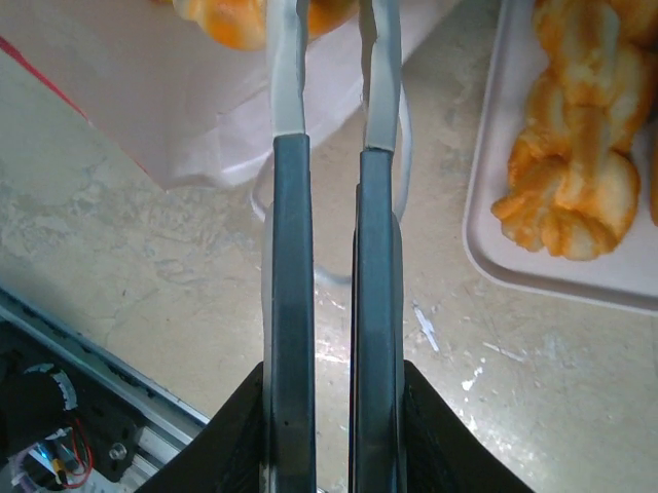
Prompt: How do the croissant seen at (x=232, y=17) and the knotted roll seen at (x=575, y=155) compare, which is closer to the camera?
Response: croissant

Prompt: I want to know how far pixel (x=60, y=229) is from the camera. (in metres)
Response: 0.378

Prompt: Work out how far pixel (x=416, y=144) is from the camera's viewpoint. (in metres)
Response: 0.268

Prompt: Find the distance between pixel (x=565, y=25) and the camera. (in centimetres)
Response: 21.5

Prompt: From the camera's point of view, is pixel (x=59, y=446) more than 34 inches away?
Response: no

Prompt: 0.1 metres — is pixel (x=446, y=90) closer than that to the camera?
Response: no

